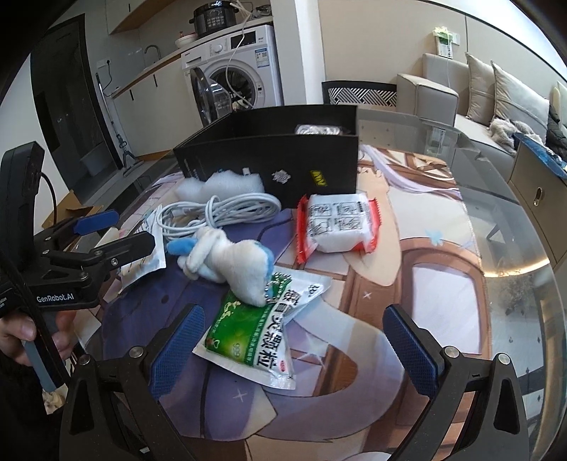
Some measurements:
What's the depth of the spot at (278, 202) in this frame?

172 mm

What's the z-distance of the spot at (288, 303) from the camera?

123 mm

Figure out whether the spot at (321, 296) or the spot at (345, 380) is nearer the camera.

the spot at (345, 380)

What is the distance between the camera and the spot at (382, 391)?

94 mm

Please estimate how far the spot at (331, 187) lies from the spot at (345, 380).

145 mm

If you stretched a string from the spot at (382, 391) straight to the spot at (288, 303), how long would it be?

77 mm

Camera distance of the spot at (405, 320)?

88 mm

